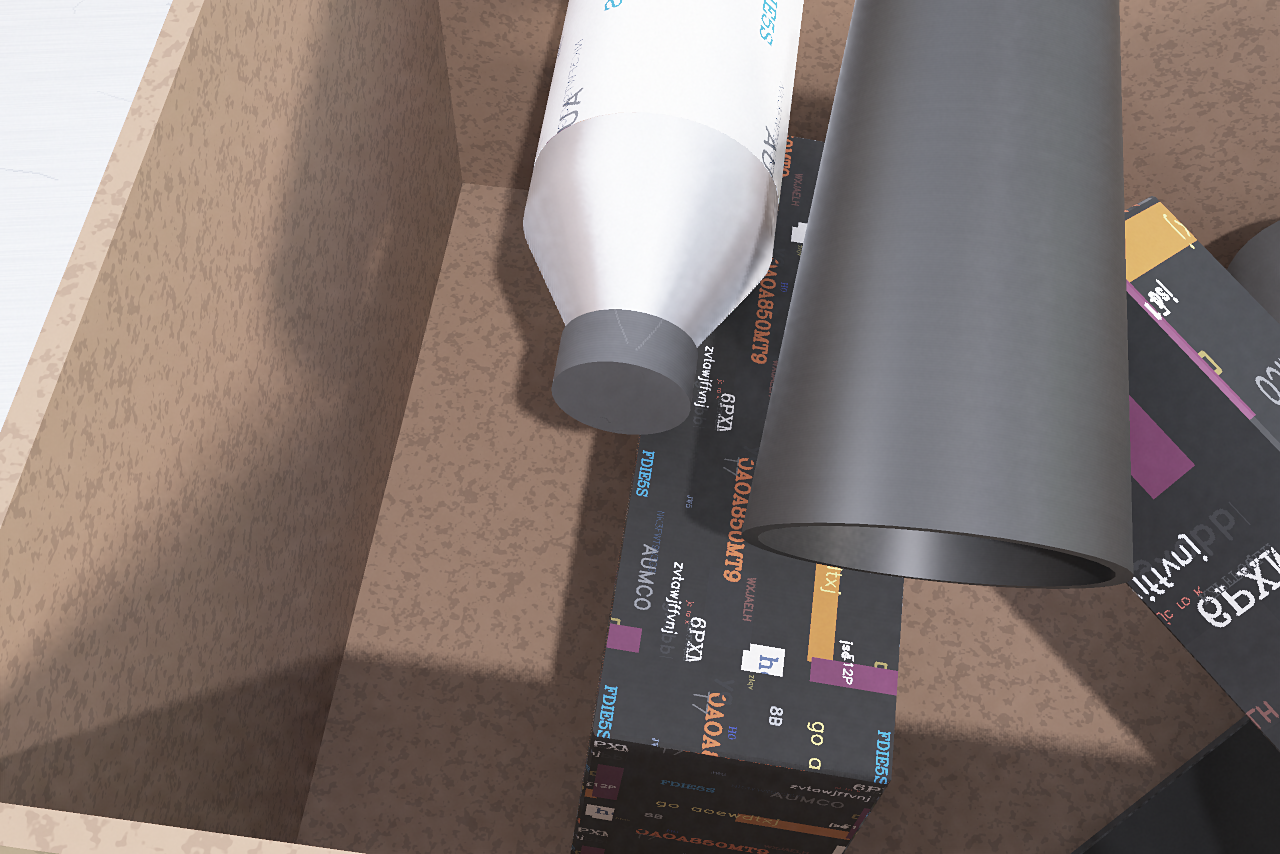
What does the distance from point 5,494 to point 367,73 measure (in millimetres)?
200

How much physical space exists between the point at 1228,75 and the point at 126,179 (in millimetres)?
321

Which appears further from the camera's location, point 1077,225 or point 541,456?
point 541,456

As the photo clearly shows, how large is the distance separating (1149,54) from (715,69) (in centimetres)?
16.2

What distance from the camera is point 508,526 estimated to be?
0.49m

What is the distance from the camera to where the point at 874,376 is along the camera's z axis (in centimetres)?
27.7

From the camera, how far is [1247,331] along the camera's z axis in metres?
0.34

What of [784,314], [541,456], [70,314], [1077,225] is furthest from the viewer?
[541,456]

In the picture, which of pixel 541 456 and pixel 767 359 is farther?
pixel 541 456

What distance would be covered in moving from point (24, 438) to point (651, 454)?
160mm

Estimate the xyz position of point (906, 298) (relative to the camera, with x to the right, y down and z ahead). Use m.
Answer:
(0.044, -0.021, 0.279)

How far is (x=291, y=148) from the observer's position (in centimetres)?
36.2

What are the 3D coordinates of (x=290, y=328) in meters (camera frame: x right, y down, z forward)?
(-0.079, -0.022, 0.377)

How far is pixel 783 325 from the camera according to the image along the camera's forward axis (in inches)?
15.80

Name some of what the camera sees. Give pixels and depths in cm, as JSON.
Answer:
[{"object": "bottle", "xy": [657, 192], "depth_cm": 35.3}]

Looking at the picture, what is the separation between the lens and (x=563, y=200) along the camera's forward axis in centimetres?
36.0

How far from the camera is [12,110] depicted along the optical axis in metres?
0.58

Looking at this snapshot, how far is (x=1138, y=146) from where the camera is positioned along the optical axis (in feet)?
1.64
